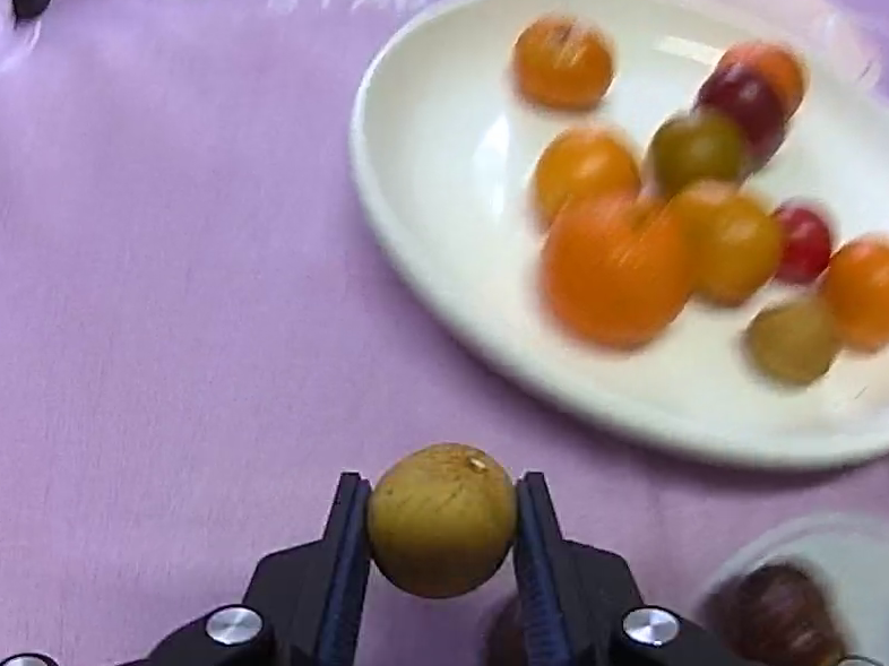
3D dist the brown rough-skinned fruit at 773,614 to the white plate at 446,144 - 8 inches
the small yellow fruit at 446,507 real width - 1 inch
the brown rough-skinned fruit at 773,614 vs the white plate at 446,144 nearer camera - the brown rough-skinned fruit
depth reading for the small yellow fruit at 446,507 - 4 inches
